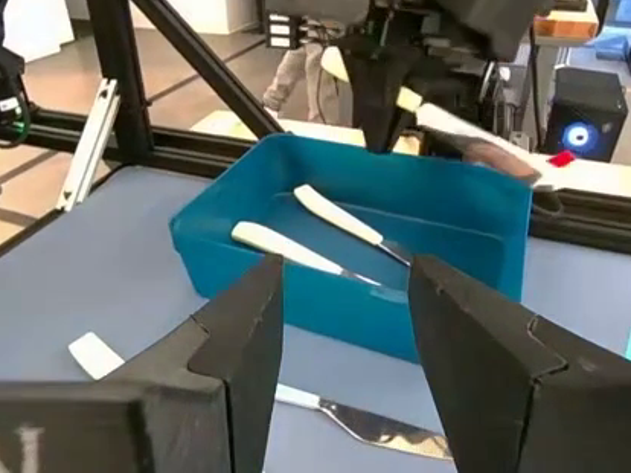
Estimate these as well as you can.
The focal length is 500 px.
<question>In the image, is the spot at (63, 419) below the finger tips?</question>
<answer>Yes.</answer>
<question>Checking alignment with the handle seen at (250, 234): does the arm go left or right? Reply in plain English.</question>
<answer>To bring the tool in line with the handle seen at (250, 234), nudge it left.</answer>
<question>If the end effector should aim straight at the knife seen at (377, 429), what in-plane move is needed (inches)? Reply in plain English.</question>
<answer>In the plane at right angles to the fingers, the tool must move to align with the knife seen at (377, 429) by 1.2 inches to the right and 7.2 inches down.</answer>
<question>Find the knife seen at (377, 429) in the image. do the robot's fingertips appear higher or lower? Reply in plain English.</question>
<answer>In the image, the robot's fingertips appear higher than the knife seen at (377, 429).</answer>
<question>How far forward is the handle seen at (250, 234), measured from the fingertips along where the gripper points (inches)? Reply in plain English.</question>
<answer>Looking down the gripper's axis, the fingertips are behind the handle seen at (250, 234) by 12.2 inches.</answer>
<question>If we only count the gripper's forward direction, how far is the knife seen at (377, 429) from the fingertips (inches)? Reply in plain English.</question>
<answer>Projected onto the approach axis, the distance from the fingertips to the knife seen at (377, 429) comes to 5.4 inches.</answer>
